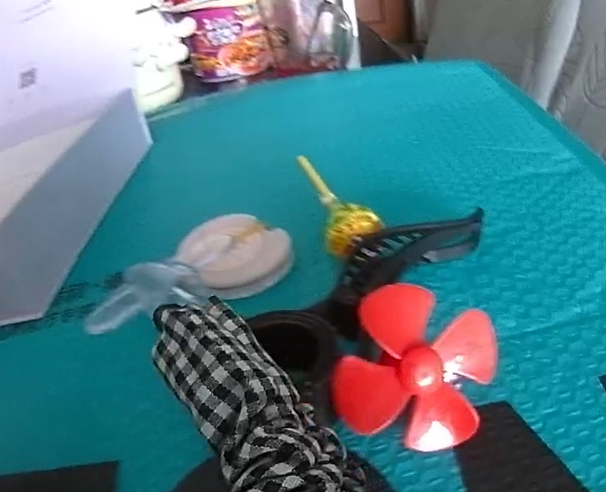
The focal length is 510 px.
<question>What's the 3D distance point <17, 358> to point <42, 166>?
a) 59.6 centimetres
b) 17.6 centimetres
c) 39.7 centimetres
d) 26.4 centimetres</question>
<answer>d</answer>
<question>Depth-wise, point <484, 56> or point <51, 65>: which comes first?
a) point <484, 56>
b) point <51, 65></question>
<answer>b</answer>
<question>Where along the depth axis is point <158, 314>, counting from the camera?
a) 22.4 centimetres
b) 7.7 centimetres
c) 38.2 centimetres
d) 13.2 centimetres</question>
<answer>d</answer>
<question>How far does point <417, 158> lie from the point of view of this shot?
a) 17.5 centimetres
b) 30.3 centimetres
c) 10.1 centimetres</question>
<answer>b</answer>
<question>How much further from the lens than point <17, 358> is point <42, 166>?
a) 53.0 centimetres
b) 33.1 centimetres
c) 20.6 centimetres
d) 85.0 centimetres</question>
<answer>c</answer>
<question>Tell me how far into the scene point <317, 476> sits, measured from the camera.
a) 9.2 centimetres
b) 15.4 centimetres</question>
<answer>a</answer>
